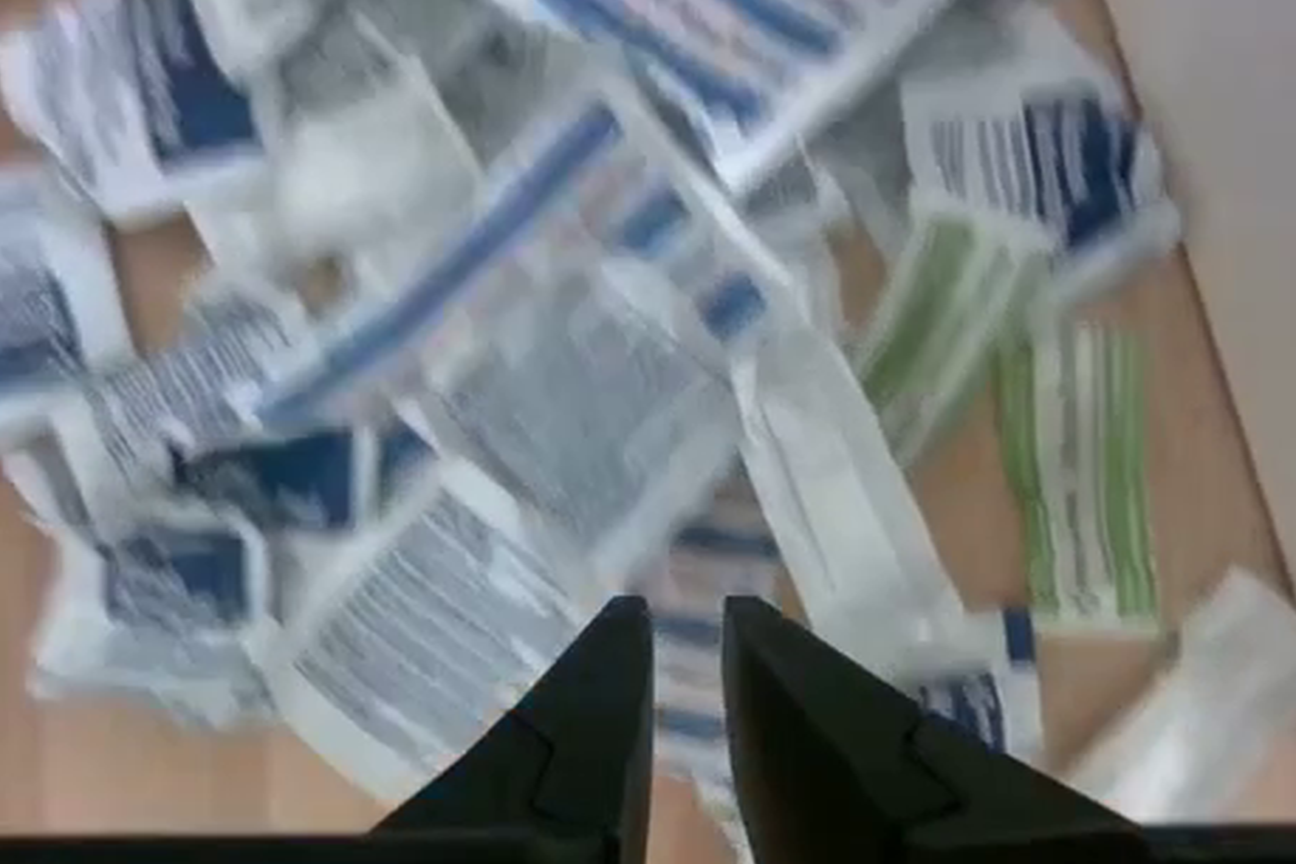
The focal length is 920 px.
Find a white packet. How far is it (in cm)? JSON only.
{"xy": [1167, 766], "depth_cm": 15.3}
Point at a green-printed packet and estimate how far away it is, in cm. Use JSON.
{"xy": [1071, 371], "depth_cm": 15.4}
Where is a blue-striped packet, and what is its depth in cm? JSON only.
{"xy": [120, 94], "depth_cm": 16.3}
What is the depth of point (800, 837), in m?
0.081
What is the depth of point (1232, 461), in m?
0.154
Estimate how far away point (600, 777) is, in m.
0.065
